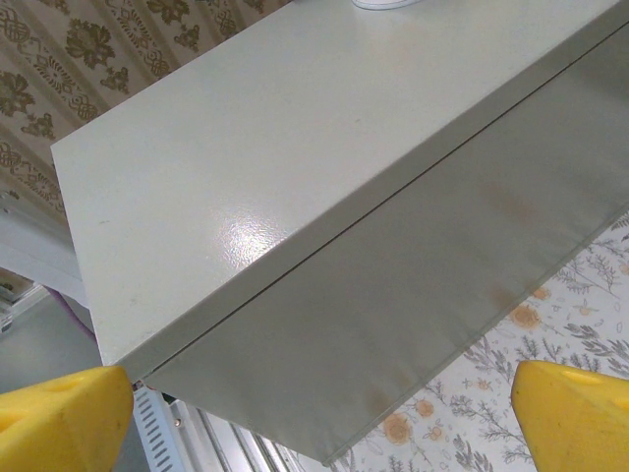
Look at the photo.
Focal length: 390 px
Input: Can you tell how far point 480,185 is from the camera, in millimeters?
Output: Roughly 231 millimeters.
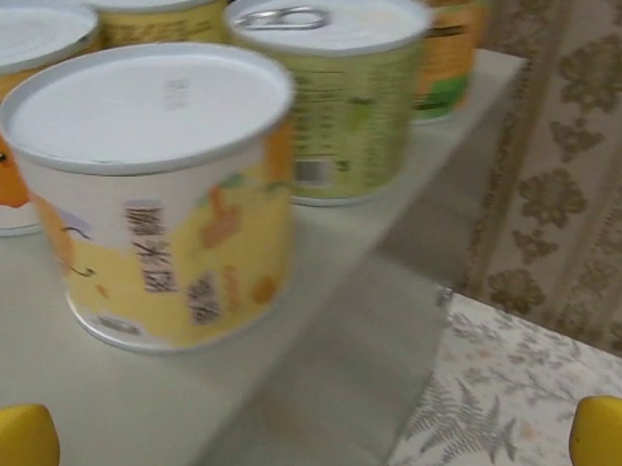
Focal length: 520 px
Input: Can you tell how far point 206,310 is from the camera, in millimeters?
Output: Roughly 141 millimeters.
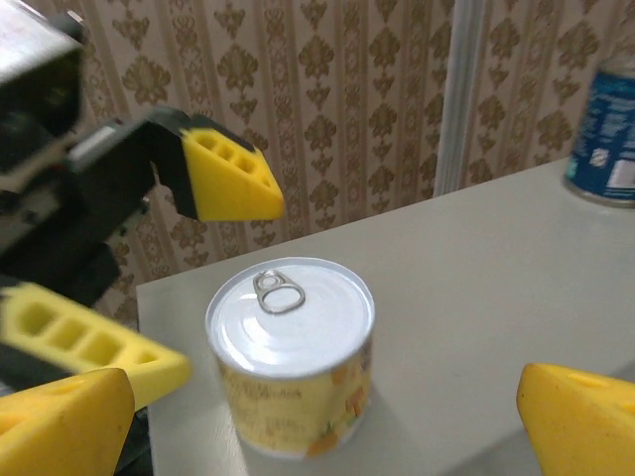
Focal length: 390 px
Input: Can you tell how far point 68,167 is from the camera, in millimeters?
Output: Roughly 170 millimeters.
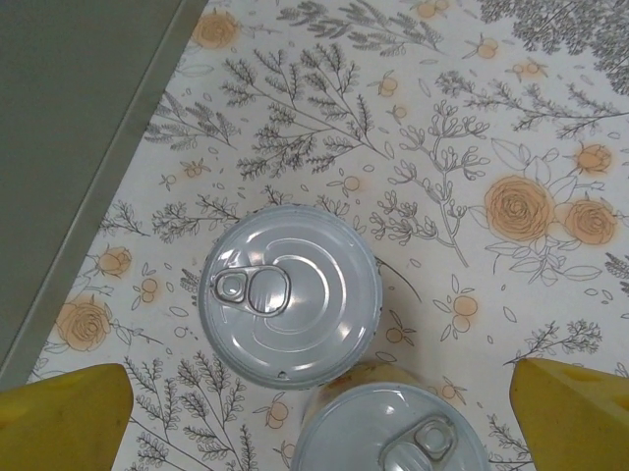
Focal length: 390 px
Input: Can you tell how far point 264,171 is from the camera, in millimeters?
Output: Roughly 230 millimeters.
